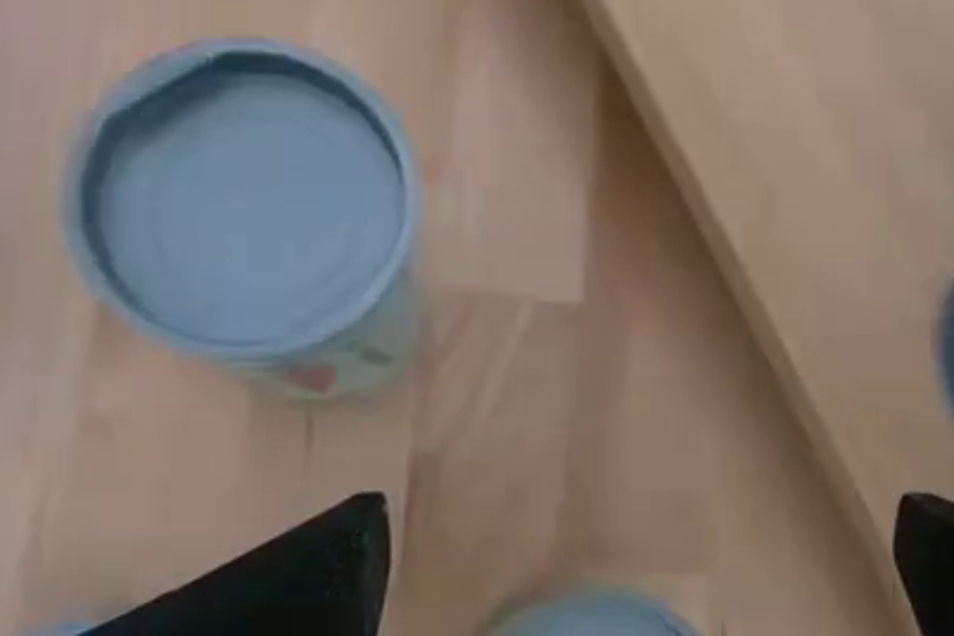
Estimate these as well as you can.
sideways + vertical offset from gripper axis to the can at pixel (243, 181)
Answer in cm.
7.7 centimetres to the left; 4.1 centimetres up
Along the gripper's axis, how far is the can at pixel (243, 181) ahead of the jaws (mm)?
58 millimetres
